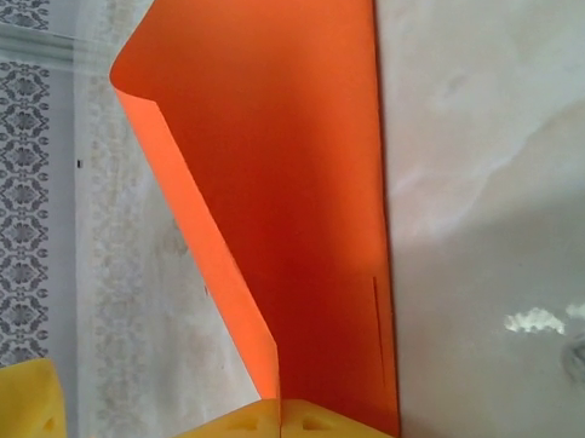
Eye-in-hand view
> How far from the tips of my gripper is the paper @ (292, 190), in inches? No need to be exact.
2
